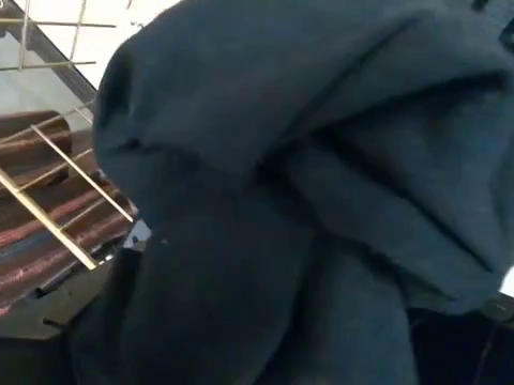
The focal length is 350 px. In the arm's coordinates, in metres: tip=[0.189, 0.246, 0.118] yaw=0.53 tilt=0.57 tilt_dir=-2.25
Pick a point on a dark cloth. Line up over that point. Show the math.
Dark cloth: pixel (383, 235)
Going straight down, the gripper lands at: (262, 252)
Error right in the image ~ 0.032 m
Error up in the image ~ 0.029 m
Image right, in the arm's axes = (cos(yaw), sin(yaw)) = (cos(0.53), sin(0.53)) = (0.863, 0.506)
Image up, in the arm's axes = (-sin(yaw), cos(yaw)) = (-0.506, 0.863)
Move = error right * image right + error up * image up = 0.032 * (0.863, 0.506) + 0.029 * (-0.506, 0.863) = (0.013, 0.041) m
Target = tip + move = (0.189, 0.246) + (0.013, 0.041) = (0.202, 0.287) m
Length of the move = sqrt(0.013**2 + 0.041**2) = 0.043 m
Lined up to begin with (within 0.02 m)? 0.043 >= 0.02, so no
